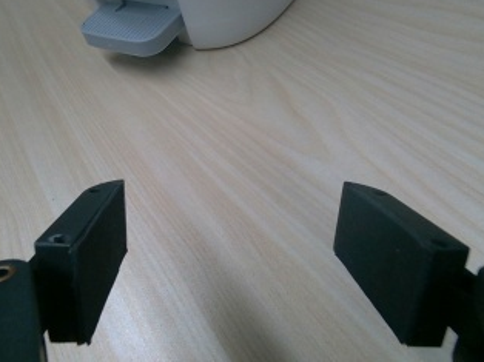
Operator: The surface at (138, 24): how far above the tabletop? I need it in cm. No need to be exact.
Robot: Its height is 3cm.
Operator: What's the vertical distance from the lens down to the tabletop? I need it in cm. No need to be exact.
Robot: It's 14cm up.
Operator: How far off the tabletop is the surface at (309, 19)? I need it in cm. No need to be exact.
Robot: It's 0cm up.
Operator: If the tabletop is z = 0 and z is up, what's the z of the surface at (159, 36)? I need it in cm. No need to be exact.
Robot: Its height is 3cm.
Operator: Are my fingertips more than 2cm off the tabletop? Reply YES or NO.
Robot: YES
